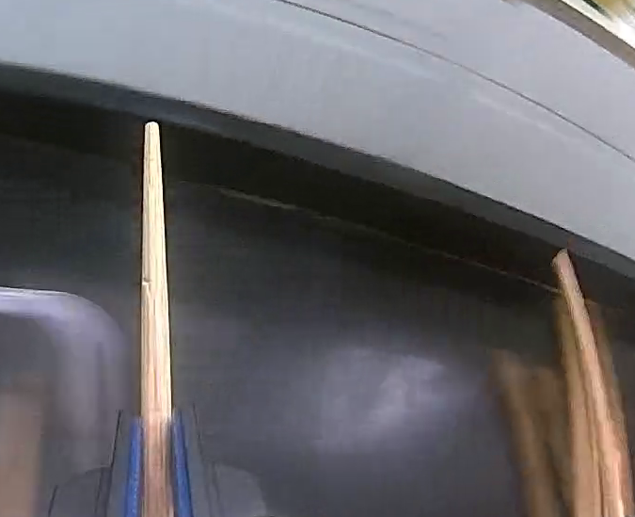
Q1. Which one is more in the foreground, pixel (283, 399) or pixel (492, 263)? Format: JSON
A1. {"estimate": "pixel (283, 399)"}

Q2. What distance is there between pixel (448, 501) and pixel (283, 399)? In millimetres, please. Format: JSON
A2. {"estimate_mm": 102}

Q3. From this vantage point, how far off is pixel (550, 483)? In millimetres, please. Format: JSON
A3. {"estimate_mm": 303}

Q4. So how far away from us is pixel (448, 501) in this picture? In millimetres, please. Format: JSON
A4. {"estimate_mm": 273}

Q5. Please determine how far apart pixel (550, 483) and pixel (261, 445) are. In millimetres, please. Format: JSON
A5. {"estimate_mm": 179}

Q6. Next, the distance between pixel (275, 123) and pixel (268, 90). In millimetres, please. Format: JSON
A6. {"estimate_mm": 22}

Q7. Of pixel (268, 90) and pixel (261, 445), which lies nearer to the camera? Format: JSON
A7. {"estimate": "pixel (261, 445)"}

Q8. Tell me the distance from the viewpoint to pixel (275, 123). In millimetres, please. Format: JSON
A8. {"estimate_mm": 302}

